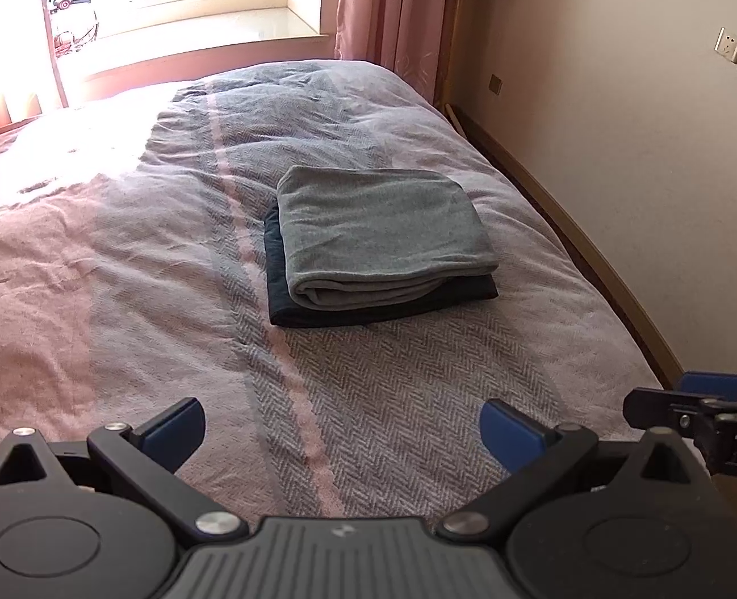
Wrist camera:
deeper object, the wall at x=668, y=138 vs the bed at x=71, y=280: wall
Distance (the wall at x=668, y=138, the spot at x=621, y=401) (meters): 1.056
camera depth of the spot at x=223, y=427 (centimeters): 44.8
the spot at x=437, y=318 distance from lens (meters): 0.587
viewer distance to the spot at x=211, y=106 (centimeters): 92.8
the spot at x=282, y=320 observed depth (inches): 21.6
